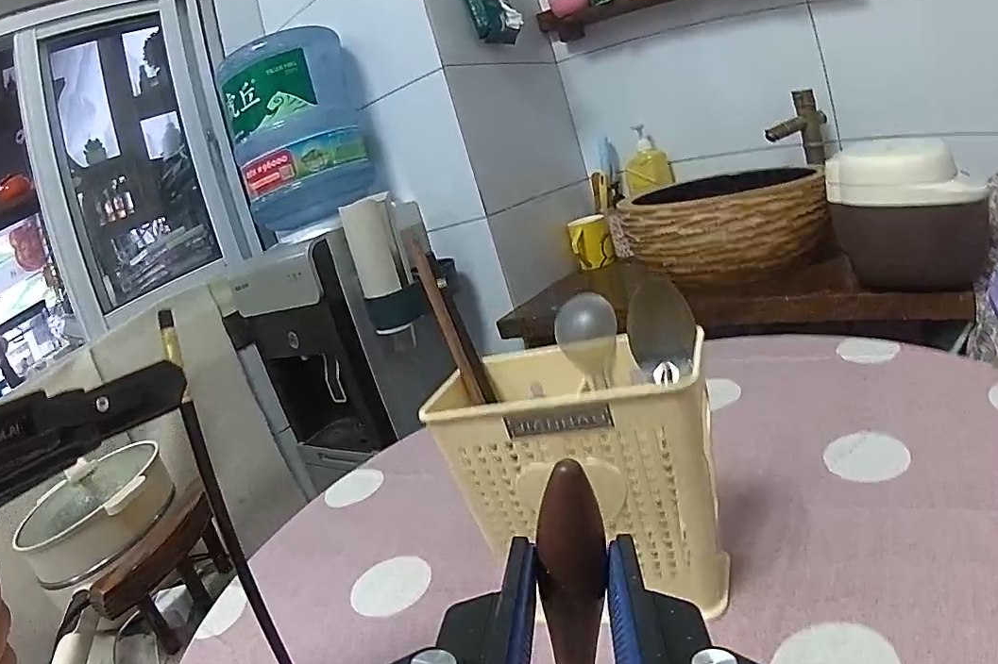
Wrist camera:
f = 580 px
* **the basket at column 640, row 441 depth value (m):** 0.264
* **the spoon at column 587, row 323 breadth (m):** 0.033
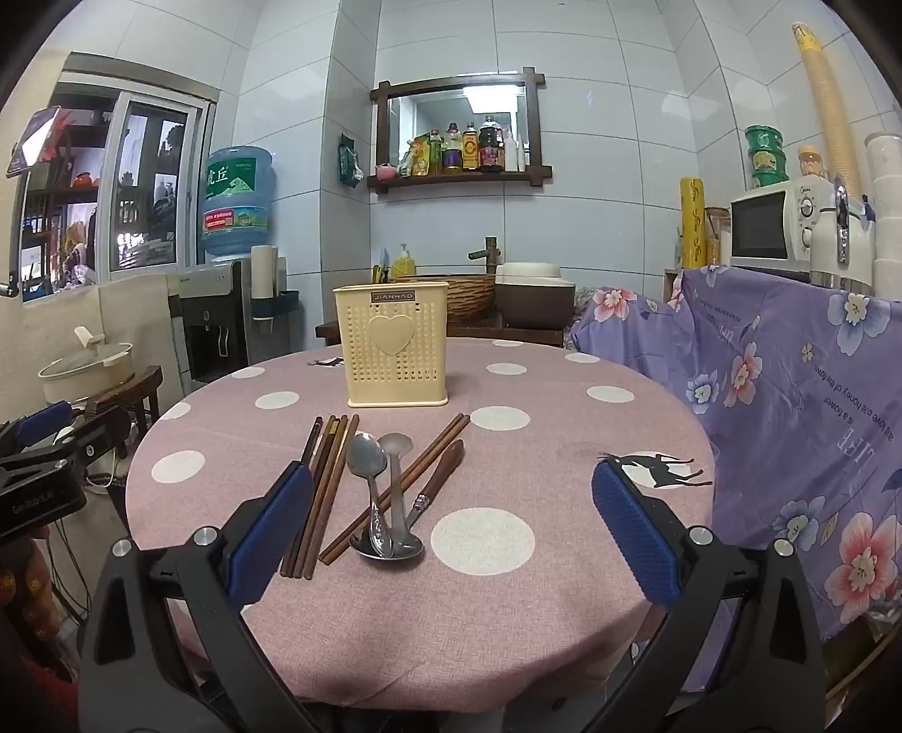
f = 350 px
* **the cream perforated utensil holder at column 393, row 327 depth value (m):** 0.412
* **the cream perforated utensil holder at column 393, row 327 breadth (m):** 0.129
